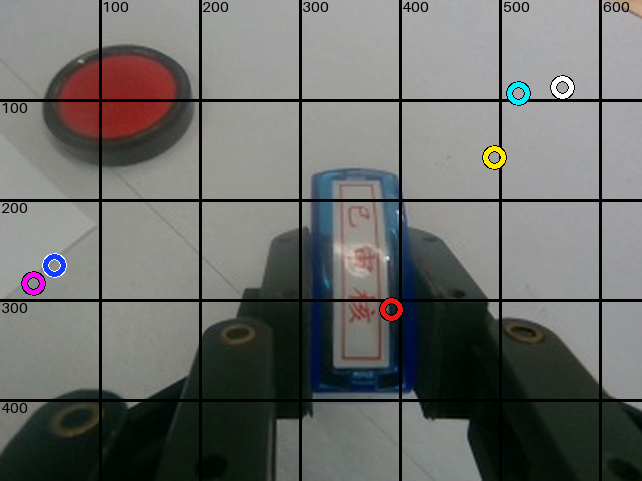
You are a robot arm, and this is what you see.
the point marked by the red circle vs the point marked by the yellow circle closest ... the point marked by the red circle
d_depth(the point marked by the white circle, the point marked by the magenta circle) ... 6.8 centimeters
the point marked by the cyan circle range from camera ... 23.8 centimeters
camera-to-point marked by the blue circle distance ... 17.8 centimeters
